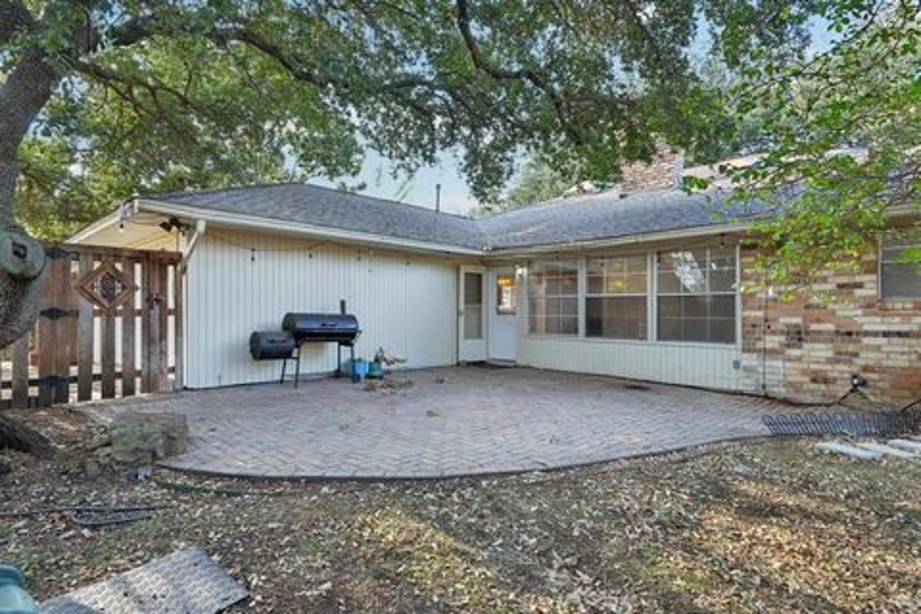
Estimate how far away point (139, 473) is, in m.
3.81
